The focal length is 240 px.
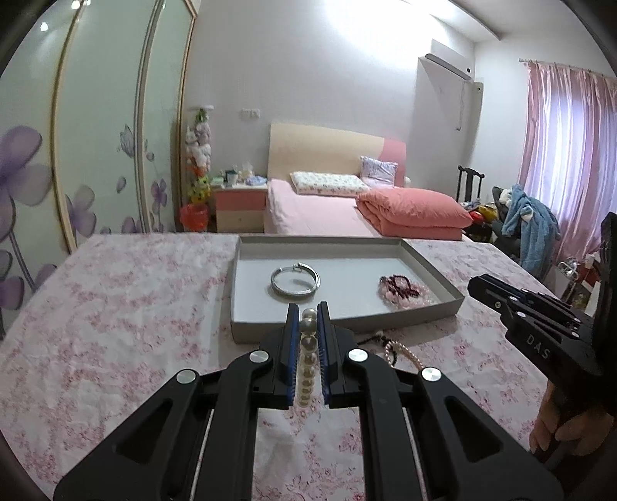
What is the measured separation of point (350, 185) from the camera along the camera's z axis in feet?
6.569

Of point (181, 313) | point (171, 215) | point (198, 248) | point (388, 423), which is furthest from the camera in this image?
point (171, 215)

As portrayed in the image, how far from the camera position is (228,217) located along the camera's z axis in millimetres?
2035

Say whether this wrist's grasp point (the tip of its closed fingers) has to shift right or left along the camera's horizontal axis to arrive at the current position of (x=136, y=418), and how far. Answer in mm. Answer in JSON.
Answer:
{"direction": "left", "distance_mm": 48}

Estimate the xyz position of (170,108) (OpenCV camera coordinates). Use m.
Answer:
(-1.168, -1.213, 1.509)

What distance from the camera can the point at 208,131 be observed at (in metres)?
1.784

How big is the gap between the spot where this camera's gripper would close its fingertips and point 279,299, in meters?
0.196

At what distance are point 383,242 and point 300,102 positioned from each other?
209.3 cm

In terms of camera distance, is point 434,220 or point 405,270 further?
point 434,220

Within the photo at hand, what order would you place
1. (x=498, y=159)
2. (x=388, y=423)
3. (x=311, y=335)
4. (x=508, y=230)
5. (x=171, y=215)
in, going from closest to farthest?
(x=388, y=423) < (x=311, y=335) < (x=508, y=230) < (x=171, y=215) < (x=498, y=159)

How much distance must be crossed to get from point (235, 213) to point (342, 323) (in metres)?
1.945

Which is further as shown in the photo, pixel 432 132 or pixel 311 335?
pixel 432 132

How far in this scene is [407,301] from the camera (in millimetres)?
319

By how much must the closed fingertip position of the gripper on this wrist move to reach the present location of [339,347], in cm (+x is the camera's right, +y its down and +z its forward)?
(1.2, 0.2, -4.5)

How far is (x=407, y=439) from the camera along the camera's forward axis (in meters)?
0.040

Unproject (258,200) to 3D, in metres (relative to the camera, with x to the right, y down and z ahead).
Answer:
(-0.430, -0.430, 2.010)

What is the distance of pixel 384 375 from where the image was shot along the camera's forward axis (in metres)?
0.065

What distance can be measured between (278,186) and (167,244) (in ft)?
5.690

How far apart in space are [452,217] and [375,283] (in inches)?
51.37

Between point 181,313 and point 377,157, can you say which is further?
point 377,157

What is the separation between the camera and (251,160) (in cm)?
216.0

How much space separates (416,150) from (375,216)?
1.587 metres

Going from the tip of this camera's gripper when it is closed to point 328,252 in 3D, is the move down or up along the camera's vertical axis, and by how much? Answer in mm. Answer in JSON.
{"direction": "up", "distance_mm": 31}

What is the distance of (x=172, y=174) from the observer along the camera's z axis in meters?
1.846

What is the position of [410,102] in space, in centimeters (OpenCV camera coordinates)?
(117.8, -170.6, 216.7)

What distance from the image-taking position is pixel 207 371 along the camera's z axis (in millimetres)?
202

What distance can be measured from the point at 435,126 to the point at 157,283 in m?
3.164
